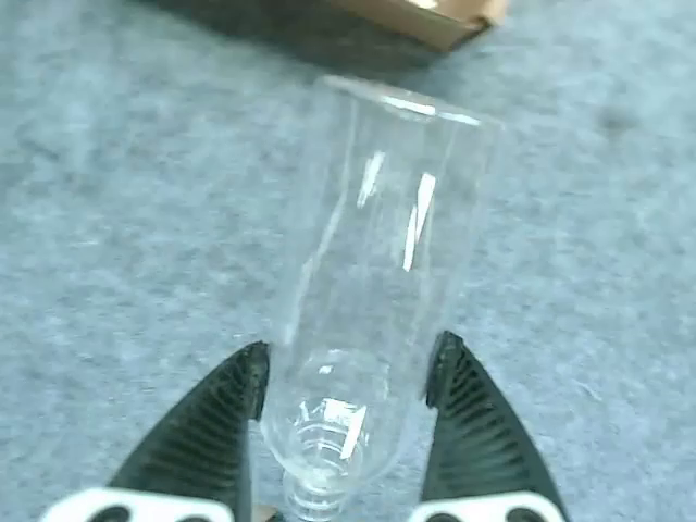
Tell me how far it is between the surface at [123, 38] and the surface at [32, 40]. approx 3.4 cm
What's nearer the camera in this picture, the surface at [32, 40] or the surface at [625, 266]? The surface at [32, 40] sits closer.
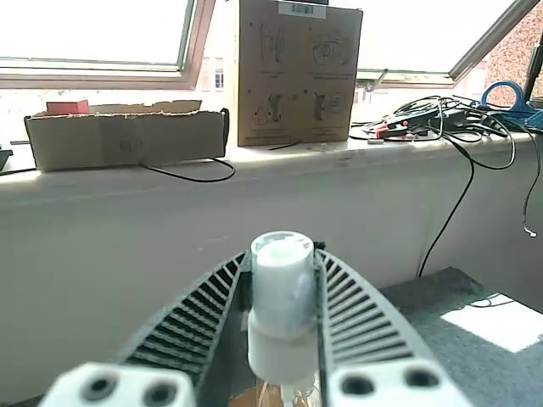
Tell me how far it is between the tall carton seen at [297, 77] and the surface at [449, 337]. approx 42.0 cm
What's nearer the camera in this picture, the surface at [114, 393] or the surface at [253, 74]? The surface at [114, 393] sits closer.
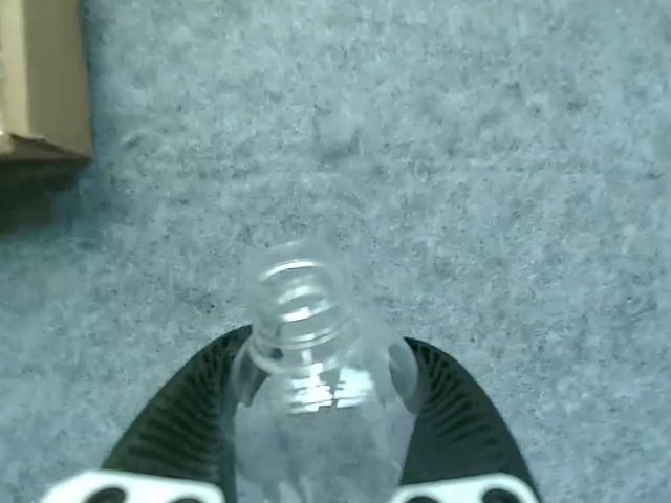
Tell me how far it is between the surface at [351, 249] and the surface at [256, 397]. approx 6.5 cm
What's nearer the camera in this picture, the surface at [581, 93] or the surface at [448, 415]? The surface at [448, 415] sits closer.
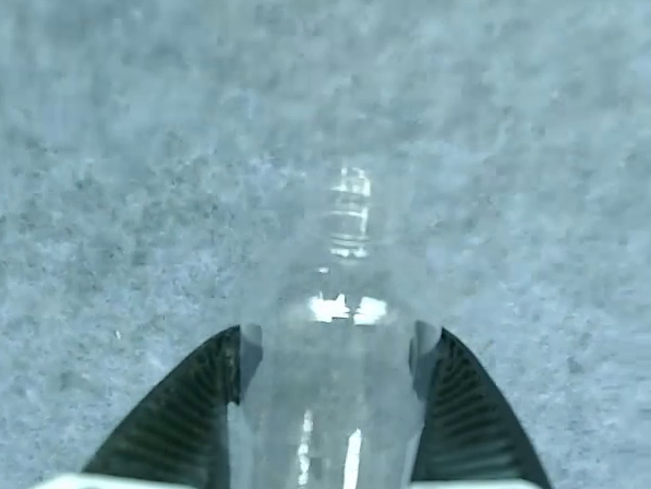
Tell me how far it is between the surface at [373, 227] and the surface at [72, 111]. approx 7.5 cm
